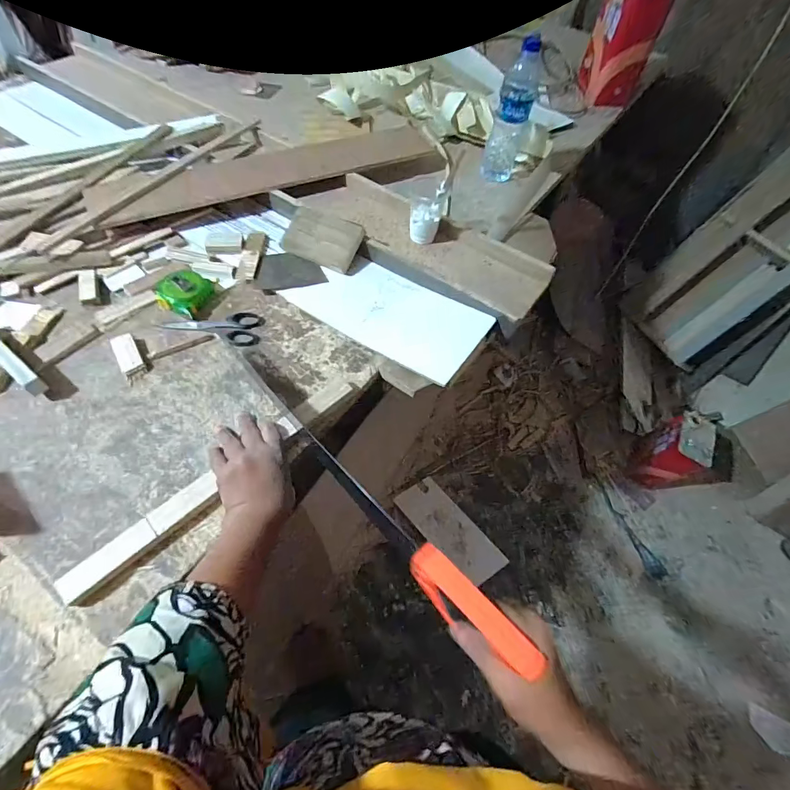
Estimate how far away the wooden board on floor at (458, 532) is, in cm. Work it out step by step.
Edges: (409, 487), (493, 577)
Real size ≈ 37.8 cm
Size in pixels = sqrt((493 - 409)^2 + (577 - 487)^2) = 123 px
Focal length ≈ 410 px
Depth = focal length * real size / size in pixels = 410 * 37.8 / 123 = 126.0 cm
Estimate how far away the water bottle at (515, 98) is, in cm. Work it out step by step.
Edges: (535, 33), (493, 181)
Real size ≈ 30.3 cm
Size in pixels = sqrt((535 - 493)^2 + (181 - 33)^2) = 154 px
Depth = focal length * real size / size in pixels = 410 * 30.3 / 154 = 80.7 cm
